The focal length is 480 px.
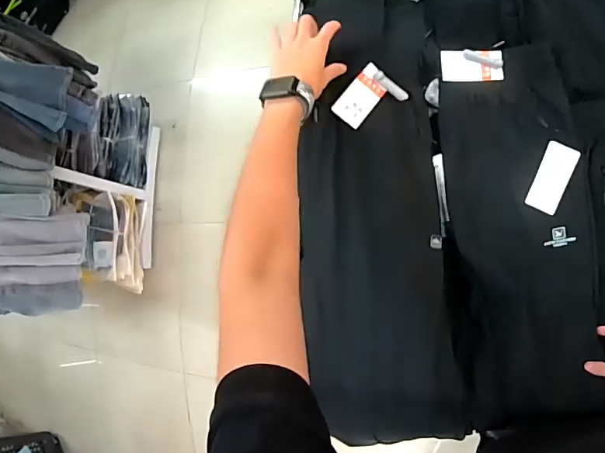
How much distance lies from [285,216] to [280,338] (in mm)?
132

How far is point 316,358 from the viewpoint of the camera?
68.8cm

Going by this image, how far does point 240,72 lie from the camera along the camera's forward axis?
2.009 metres

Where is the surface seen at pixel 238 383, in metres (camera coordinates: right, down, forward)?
(-0.051, 0.106, 0.320)

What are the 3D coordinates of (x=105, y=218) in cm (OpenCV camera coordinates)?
(-91.7, -0.6, 205.5)

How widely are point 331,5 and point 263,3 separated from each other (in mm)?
1337

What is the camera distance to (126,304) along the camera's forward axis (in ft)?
7.555

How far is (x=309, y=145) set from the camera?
26.90 inches

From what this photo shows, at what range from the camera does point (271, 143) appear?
19.09 inches

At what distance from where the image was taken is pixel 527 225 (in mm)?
634

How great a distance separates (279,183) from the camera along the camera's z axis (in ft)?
1.526

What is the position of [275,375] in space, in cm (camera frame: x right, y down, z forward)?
(-2.4, 10.1, 32.2)

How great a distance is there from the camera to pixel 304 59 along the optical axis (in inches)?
22.63

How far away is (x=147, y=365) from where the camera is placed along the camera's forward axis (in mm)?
2025

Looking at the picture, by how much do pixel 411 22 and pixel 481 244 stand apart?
38.3 cm
